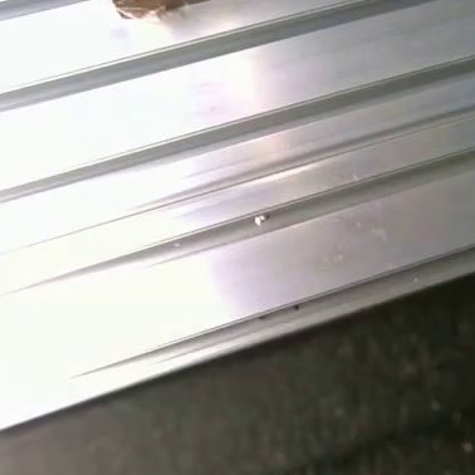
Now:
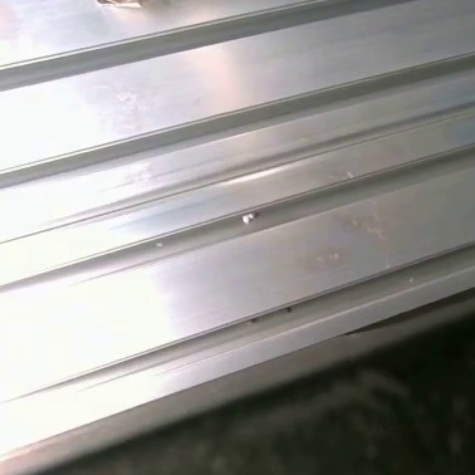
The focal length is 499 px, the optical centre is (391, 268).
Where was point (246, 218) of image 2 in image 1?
[258, 219]
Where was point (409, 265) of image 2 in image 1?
[413, 266]
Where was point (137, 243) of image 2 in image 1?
[157, 243]
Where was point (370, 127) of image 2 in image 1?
[377, 130]
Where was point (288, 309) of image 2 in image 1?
[295, 307]
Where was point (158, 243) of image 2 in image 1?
[177, 243]
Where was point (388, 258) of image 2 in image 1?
[394, 258]
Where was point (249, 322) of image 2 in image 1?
[258, 319]
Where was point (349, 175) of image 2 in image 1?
[357, 177]
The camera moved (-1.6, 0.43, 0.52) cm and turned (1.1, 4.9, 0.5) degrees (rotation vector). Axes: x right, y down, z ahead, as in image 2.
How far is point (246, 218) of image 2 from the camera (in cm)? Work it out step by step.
Match in image 1: (258, 219)
Lens distortion: small
Corrected for the turn = (258, 219) rotated by (-1.1, -4.9, -0.5) degrees = (211, 229)
Disparity in x = 211 - 246 = -35 px
Pixels from centre = 211 - 391 = -180 px
Depth = (focal length * move right - pixels from centre * move ahead) / disparity = (499 * (-1.6) - (-180) * 0.52) / (-35) = (-798.4 - (-93.6)) / (-35) = -704.8 / (-35) = 20.1 cm
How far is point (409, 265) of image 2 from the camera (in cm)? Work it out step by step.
Match in image 1: (413, 266)
Lens distortion: small
Corrected for the turn = (413, 266) rotated by (-1.1, -4.9, -0.5) degrees = (370, 276)
Disparity in x = 370 - 409 = -39 px
Pixels from centre = 370 - 391 = -21 px
Depth = (focal length * move right - pixels from centre * move ahead) / disparity = (499 * (-1.6) - (-21) * 0.52) / (-39) = (-798.4 - (-10.92)) / (-39) = -787.48 / (-39) = 20.2 cm
